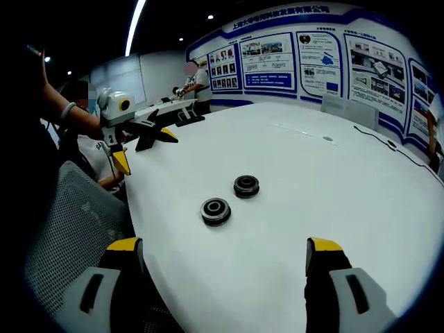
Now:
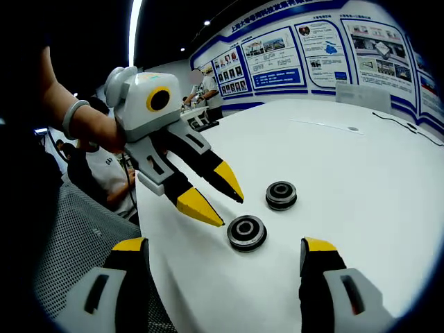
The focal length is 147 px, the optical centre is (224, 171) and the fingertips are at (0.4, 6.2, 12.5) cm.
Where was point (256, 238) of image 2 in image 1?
[222, 215]
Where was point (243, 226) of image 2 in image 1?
[212, 205]
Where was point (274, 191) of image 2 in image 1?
[240, 182]
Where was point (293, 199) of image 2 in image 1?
[255, 189]
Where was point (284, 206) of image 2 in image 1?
[247, 194]
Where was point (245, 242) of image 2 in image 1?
[212, 216]
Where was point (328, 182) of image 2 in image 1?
[289, 181]
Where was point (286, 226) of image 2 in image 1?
[247, 210]
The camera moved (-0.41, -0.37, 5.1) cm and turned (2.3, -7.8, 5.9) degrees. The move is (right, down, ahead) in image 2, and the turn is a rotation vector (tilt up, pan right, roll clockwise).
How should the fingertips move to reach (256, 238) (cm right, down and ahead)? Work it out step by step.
Match in image 1: (222, 215)
Lens distortion: too large to triangulate
Depth by eye: about 13.5 cm
Right of the camera: about 3.2 cm
Down from the camera: about 6.7 cm
Offset = (right, down, depth) - fingertips = (3.2, 6.7, 13.5) - (0.4, 6.2, 12.5) = (2.8, 0.5, 1.0) cm
Between the fingers? maybe
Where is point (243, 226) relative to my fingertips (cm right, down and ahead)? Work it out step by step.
Match in image 1: (212, 205)
Lens distortion: too large to triangulate
Depth by eye: about 15.1 cm
Right of the camera: about 2.0 cm
Down from the camera: about 5.9 cm
Offset = (right, down, depth) - fingertips = (2.0, 5.9, 15.1) - (0.4, 6.2, 12.5) = (1.6, -0.3, 2.6) cm
Between the fingers? no
